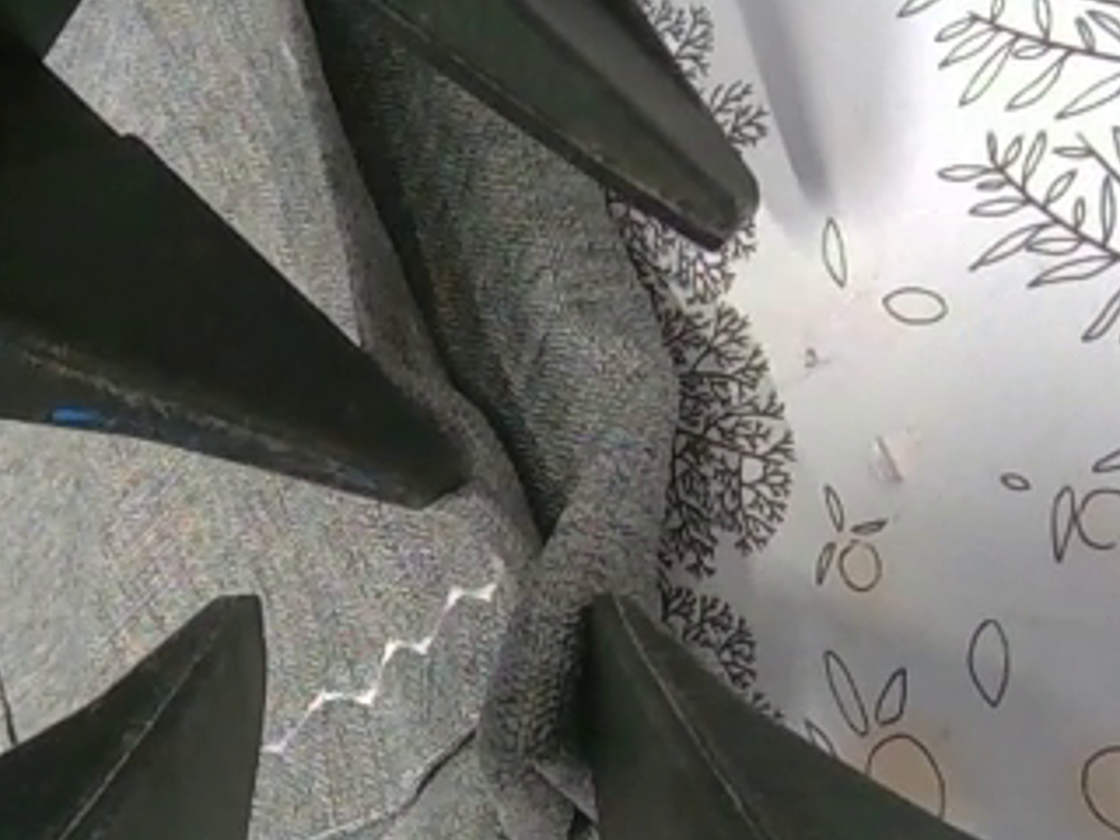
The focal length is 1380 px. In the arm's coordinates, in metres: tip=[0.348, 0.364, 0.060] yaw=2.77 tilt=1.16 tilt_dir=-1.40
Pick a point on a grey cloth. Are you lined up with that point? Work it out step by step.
Grey cloth: at (414, 838)
Going straight down, the gripper lands at: (555, 616)
Offset right in the image: about -0.039 m
Offset up in the image: about -0.035 m
Image right, in the arm's axes = (cos(yaw), sin(yaw)) = (cos(2.77), sin(2.77)) = (-0.932, 0.363)
Image up, in the arm's axes = (-sin(yaw), cos(yaw)) = (-0.363, -0.932)
Move = offset right * image right + offset up * image up = -0.039 * (-0.932, 0.363) + (-0.035) * (-0.363, -0.932) = (0.049, 0.018) m
New position = tip + move = (0.348, 0.364) + (0.049, 0.018) = (0.397, 0.382) m
Length of the move = sqrt(0.049^2 + 0.018^2) = 0.052 m
Lined up (within 0.02 m)? 0.052 >= 0.02, so no
